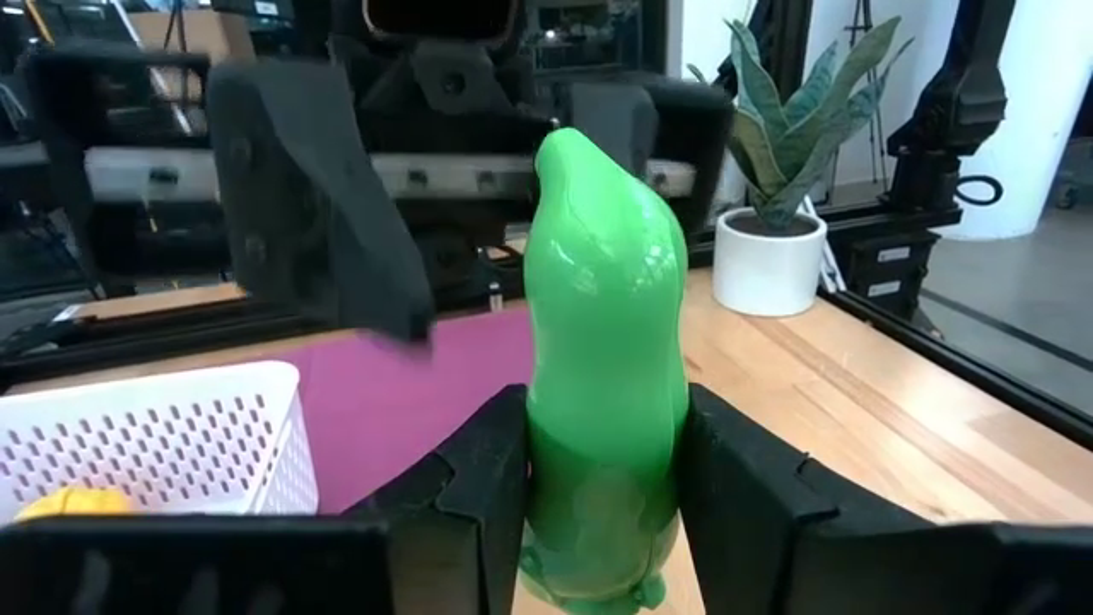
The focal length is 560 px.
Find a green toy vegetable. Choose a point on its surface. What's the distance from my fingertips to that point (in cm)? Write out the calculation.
Where the fingertips would meet: pixel (602, 409), depth ≈ 11.0 cm
Green toy vegetable: pixel (602, 325), depth ≈ 8.0 cm
Forward = object depth - fingertip depth = 8.0 - 11.0 = -3.0 cm
Right of the fingertips ≈ -0.3 cm
Down from the fingertips ≈ -1.7 cm
Total distance = √(forward² + right² + down²) = √((-3.0)² + (-0.3)² + (-1.7)²) = 3.5 cm
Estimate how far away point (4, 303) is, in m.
2.61
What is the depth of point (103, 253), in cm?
13.3
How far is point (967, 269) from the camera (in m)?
2.56
